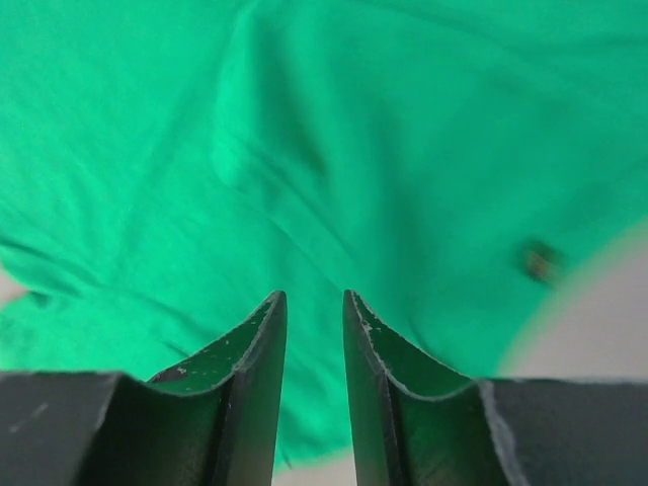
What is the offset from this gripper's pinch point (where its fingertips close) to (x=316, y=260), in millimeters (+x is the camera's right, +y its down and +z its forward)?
(0, -12, 67)

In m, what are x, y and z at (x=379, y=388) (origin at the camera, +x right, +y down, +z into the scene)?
(0.009, 0.024, 0.067)

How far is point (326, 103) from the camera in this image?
0.192 metres

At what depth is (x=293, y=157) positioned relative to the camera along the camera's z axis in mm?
202

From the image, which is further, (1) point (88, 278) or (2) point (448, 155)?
(1) point (88, 278)

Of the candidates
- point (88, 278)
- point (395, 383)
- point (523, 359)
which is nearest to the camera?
point (395, 383)

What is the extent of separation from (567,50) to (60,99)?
259 mm

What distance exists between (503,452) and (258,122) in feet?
0.635

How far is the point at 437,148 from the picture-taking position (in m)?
0.188

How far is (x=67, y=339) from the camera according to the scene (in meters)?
0.260

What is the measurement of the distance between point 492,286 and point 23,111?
10.97 inches

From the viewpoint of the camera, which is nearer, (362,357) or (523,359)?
(362,357)

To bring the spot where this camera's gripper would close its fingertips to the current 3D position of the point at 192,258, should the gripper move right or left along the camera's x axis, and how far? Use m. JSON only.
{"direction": "left", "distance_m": 0.072}

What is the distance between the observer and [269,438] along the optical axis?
0.100 metres

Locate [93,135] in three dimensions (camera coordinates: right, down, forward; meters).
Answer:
(-0.130, -0.063, 0.223)

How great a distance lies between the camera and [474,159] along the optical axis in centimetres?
18.6

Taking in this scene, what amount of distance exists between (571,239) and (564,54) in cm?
8.3

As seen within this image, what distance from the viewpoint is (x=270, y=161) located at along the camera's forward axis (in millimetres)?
204

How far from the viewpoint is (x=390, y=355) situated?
0.289 ft

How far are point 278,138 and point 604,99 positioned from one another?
14.8 cm

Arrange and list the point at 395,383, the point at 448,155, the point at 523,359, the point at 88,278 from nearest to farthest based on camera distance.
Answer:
1. the point at 395,383
2. the point at 448,155
3. the point at 523,359
4. the point at 88,278

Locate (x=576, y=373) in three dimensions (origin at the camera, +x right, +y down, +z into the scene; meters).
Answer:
(0.133, 0.066, 0.206)

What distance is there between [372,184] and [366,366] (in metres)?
0.129

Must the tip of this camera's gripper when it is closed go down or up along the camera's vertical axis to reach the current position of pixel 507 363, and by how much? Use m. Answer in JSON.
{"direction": "down", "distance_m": 0.043}

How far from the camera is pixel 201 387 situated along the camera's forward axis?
0.064 m

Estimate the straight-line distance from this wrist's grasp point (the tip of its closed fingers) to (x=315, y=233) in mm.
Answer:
69

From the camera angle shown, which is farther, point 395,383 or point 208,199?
point 208,199
